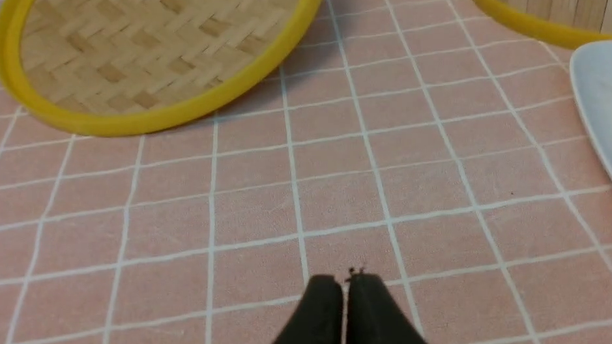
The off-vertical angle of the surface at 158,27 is 77 deg.
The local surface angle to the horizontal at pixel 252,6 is 28 deg.
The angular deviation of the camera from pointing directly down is 48 deg.
